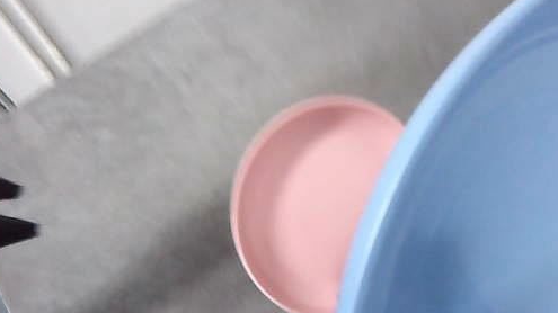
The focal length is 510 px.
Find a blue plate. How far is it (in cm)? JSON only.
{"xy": [515, 274], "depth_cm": 16.3}
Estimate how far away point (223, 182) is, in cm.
60.5
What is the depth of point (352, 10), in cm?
71.2
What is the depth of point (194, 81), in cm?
69.5
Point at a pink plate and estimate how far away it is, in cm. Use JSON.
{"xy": [308, 172], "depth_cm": 46.6}
